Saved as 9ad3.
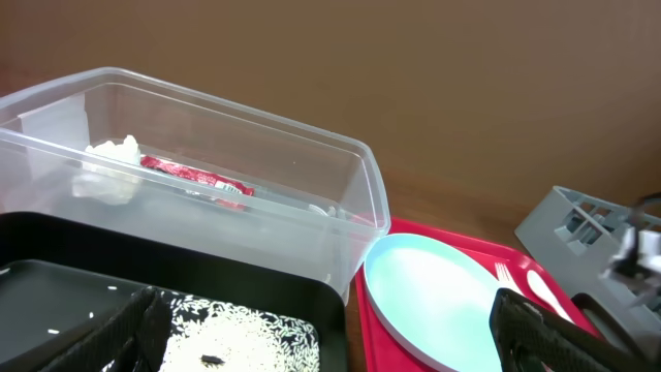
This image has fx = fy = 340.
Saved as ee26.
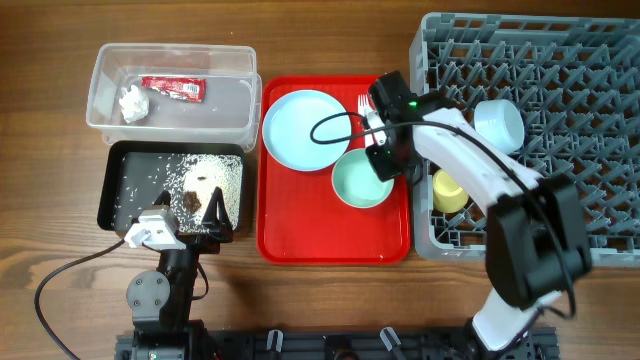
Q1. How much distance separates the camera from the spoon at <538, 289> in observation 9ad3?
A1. 434 mm

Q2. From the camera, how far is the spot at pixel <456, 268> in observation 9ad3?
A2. 408 mm

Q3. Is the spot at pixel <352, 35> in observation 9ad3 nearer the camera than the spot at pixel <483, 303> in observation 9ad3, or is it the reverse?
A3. the spot at pixel <483, 303> in observation 9ad3

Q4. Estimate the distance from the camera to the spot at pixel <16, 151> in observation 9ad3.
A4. 225 mm

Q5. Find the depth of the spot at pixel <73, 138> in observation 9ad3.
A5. 329 mm

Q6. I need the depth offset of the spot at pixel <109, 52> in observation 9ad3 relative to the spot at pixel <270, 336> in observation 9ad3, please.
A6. 259 mm

